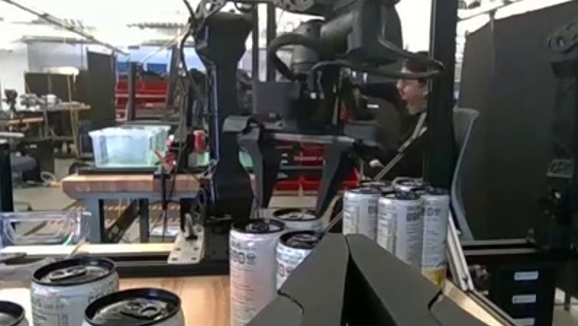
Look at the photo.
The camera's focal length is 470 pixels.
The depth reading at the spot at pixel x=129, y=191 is 1.86 metres.
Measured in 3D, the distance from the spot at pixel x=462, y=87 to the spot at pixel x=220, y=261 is 3.25 metres.
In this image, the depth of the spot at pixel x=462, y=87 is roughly 3.58 metres.
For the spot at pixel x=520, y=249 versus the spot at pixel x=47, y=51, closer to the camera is the spot at pixel x=520, y=249.
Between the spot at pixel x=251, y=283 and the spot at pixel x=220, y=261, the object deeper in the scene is the spot at pixel x=220, y=261.
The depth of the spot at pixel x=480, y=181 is 3.26 metres.
